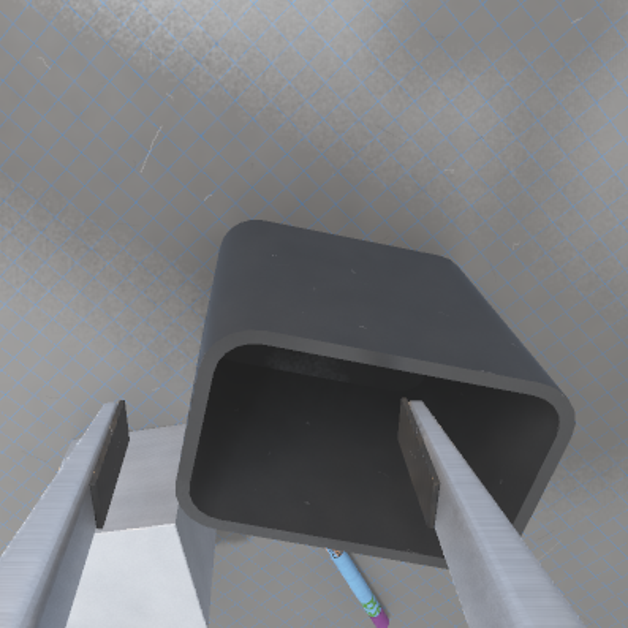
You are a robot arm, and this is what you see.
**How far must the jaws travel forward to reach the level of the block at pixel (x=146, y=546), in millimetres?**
~35 mm

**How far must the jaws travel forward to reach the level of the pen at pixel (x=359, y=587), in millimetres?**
~84 mm

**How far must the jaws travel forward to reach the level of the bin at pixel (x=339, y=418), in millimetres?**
~64 mm

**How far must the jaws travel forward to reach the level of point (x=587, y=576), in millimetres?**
~92 mm

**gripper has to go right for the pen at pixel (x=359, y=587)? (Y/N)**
Y

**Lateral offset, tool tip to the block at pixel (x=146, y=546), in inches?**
1.7 in left

